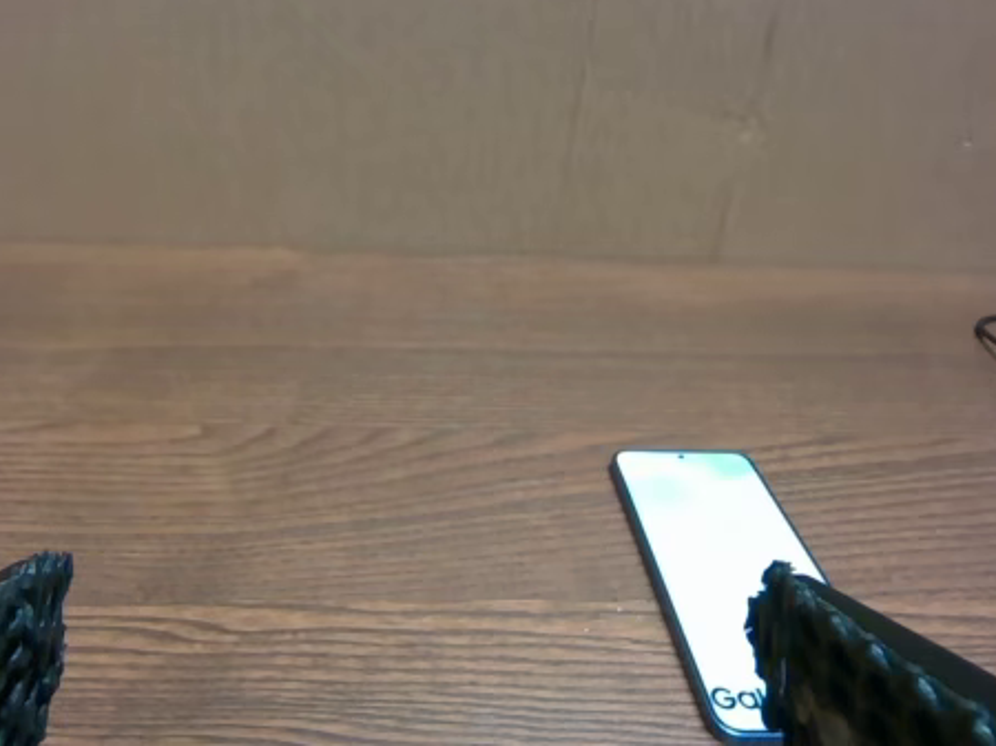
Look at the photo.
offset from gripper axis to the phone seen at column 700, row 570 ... right: 122 millimeters, then down: 153 millimeters
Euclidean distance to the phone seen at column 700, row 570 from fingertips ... 259 millimeters
